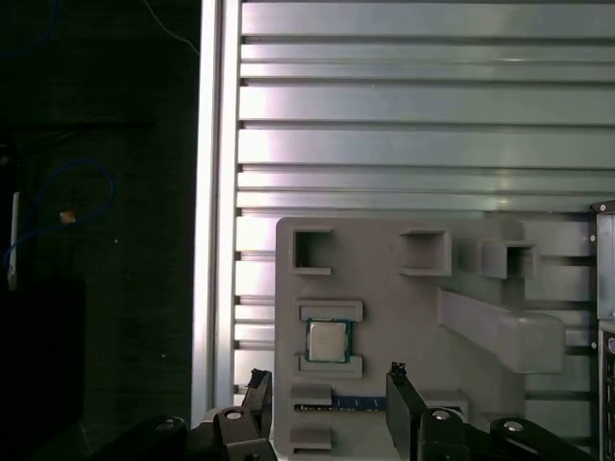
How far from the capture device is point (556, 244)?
337 millimetres

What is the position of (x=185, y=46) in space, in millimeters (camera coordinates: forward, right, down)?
(1226, -397, -614)

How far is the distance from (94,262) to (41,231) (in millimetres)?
201

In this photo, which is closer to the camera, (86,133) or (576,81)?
(576,81)

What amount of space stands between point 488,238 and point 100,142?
4.129 ft

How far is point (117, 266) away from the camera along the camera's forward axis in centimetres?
120.7

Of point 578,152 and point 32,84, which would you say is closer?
point 578,152

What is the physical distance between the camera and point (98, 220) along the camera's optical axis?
1.22 m

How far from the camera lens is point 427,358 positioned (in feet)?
1.08

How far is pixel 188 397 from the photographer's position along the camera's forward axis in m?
1.18

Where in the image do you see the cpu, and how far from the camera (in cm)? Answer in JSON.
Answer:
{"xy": [327, 340], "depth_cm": 31.8}

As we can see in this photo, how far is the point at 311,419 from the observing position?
0.33 m

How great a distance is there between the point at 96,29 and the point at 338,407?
1434mm

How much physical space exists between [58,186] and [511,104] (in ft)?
4.36

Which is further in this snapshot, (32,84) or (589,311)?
(32,84)

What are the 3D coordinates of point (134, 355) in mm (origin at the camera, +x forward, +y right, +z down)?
(1191, -549, 382)

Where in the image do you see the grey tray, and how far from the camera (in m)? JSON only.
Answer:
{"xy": [404, 307], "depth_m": 0.331}

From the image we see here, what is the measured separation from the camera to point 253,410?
11.7cm

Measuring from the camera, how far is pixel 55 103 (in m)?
1.23
